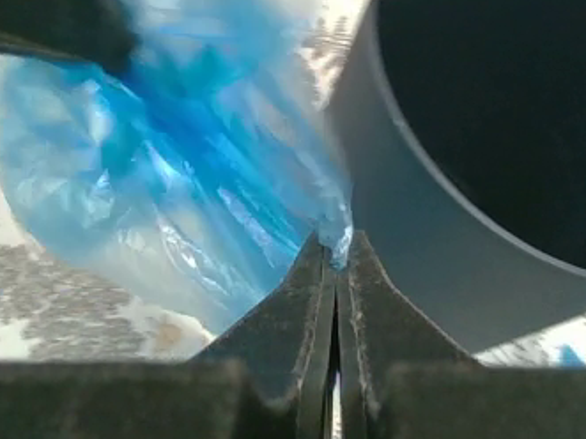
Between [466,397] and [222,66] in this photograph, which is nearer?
[466,397]

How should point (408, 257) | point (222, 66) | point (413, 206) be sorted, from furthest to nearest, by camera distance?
point (408, 257) → point (413, 206) → point (222, 66)

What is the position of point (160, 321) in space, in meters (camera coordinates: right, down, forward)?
(-0.081, 0.061, 0.442)

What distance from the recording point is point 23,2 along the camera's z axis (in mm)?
187

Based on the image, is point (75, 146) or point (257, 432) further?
point (75, 146)

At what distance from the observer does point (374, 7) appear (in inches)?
10.22

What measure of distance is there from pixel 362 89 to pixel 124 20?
104 mm

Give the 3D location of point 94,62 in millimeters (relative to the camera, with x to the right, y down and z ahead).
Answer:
(-56, -45, 198)

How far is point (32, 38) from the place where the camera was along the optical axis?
0.193 meters

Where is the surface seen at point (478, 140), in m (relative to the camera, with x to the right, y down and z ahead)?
(0.125, -0.053, 0.459)

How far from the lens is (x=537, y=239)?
1.428 ft

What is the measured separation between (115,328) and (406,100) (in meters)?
0.227

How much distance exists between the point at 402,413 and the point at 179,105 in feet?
0.518

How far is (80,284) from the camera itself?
43.9 centimetres

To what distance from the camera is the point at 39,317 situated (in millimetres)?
426

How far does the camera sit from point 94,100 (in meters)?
0.192

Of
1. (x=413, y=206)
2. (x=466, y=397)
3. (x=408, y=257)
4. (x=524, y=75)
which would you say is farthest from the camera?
(x=524, y=75)

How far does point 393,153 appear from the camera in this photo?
25.2cm

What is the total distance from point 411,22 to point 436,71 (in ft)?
0.190

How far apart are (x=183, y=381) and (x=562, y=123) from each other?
0.411 meters

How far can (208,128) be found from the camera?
0.586 ft

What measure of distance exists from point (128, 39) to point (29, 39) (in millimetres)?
27

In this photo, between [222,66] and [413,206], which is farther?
[413,206]
